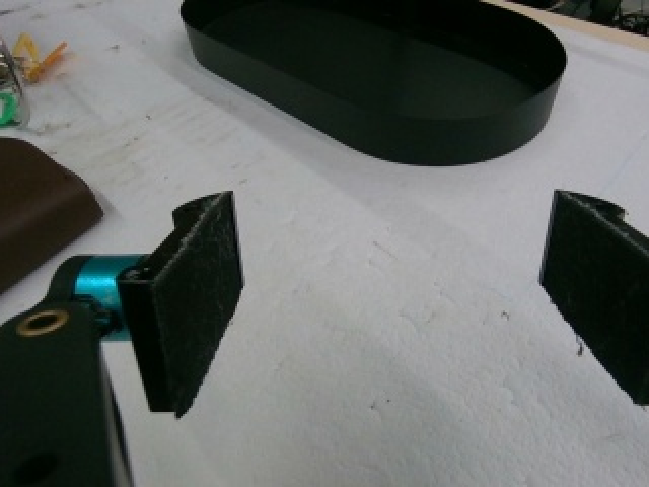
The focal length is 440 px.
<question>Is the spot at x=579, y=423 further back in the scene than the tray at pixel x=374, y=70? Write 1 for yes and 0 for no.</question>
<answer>0</answer>
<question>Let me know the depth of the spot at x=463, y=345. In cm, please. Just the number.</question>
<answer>16.2</answer>
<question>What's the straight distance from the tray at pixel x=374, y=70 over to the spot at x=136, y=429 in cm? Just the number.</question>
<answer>26.1</answer>
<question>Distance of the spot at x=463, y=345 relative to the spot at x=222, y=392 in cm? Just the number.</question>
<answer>9.0</answer>
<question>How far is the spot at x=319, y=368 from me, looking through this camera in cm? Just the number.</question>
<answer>16.3</answer>
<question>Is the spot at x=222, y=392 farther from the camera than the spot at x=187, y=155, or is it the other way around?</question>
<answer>spot at x=187, y=155</answer>
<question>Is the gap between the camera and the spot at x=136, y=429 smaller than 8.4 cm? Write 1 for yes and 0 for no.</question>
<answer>0</answer>
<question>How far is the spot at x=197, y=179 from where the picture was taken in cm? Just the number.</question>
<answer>24.5</answer>
